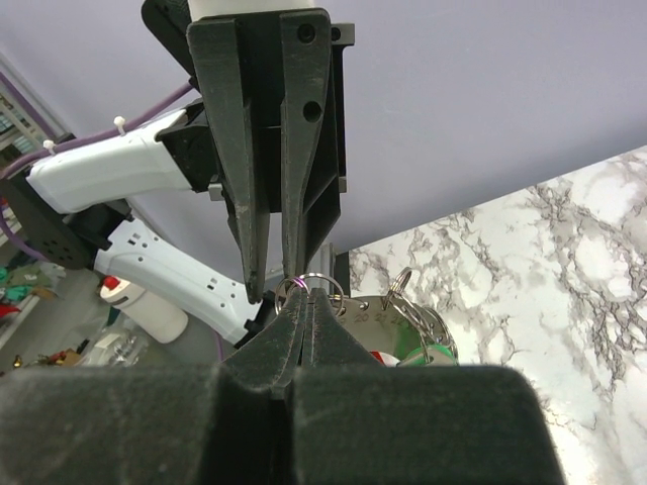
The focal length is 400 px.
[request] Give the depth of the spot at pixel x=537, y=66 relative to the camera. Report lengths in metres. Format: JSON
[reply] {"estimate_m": 0.593}
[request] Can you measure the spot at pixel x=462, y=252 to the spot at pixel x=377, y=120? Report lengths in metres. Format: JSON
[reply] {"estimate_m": 0.254}
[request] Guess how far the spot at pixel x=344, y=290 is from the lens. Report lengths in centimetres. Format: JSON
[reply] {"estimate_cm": 69.5}
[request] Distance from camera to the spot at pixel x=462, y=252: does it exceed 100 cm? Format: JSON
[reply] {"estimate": false}
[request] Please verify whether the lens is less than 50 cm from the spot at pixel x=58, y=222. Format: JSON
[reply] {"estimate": true}
